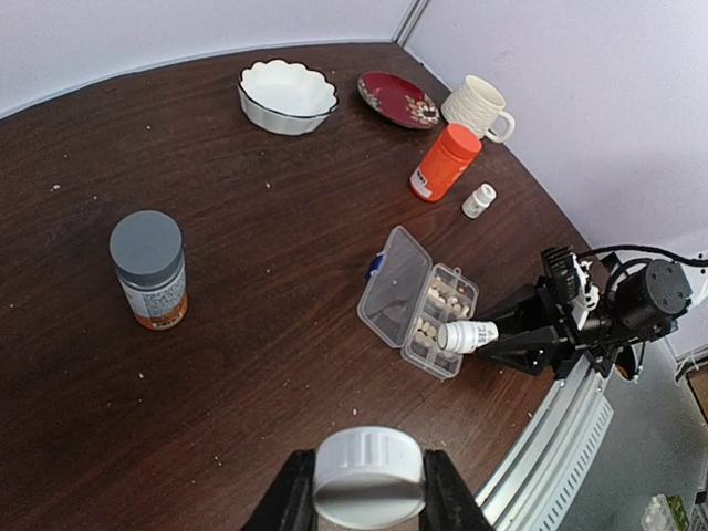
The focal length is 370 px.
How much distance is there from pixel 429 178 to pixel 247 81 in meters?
0.282

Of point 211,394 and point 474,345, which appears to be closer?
point 211,394

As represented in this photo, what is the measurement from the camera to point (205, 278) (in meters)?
0.336

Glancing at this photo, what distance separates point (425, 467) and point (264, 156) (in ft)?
1.398

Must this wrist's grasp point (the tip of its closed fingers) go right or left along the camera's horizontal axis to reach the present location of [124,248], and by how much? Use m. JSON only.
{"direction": "left", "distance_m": 0.159}

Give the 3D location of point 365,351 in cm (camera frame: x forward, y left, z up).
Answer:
(36.6, -0.1, -7.4)

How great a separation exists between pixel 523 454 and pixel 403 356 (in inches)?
7.64

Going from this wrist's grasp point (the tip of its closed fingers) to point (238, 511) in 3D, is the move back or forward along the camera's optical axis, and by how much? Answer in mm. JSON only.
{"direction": "forward", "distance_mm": 157}

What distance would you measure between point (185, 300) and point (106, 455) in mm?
151

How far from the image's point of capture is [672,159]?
0.506 m

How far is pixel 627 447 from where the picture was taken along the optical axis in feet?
1.461

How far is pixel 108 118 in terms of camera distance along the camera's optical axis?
0.370 m

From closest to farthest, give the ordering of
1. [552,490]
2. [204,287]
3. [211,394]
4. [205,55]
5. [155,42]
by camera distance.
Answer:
[211,394]
[204,287]
[552,490]
[155,42]
[205,55]

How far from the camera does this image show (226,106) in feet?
1.486

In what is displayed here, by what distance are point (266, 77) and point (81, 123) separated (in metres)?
0.265

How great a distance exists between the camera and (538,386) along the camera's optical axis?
1.419 ft

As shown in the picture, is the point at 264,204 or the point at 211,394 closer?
the point at 211,394

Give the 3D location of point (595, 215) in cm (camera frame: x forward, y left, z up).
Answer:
(67.0, -48.4, 12.9)

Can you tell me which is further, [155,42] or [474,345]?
[155,42]

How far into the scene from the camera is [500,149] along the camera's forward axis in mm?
681

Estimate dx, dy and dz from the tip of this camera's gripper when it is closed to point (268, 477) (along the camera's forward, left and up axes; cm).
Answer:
(18.1, 8.2, -11.5)

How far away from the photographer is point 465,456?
1.147ft

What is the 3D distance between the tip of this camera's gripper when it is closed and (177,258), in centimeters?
19.7

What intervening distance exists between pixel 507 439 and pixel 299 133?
46.2cm

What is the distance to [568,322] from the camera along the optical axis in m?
0.330

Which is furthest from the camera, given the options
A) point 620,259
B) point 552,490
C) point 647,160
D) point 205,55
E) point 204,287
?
point 620,259

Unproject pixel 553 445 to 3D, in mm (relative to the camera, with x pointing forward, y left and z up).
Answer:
(396, -239, -212)
